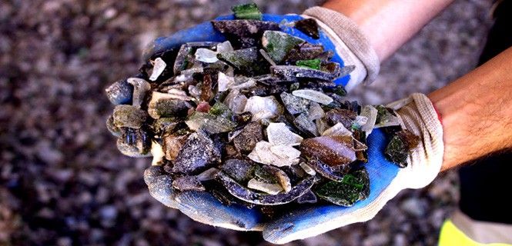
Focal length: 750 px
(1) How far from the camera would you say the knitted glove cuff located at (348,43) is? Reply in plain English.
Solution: The z-distance from the camera to the knitted glove cuff located at (348,43) is 30.5 inches.
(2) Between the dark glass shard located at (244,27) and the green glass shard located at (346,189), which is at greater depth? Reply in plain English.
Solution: Measured from the camera, the farther of the dark glass shard located at (244,27) and the green glass shard located at (346,189) is the dark glass shard.
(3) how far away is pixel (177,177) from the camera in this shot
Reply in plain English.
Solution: Relative to the camera, pixel (177,177) sits at a depth of 25.3 inches.
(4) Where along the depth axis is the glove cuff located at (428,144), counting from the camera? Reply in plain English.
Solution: The glove cuff located at (428,144) lies at roughly 26.8 inches from the camera.
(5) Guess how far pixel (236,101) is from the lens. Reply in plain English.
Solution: From the lens, pixel (236,101) is about 26.5 inches away.
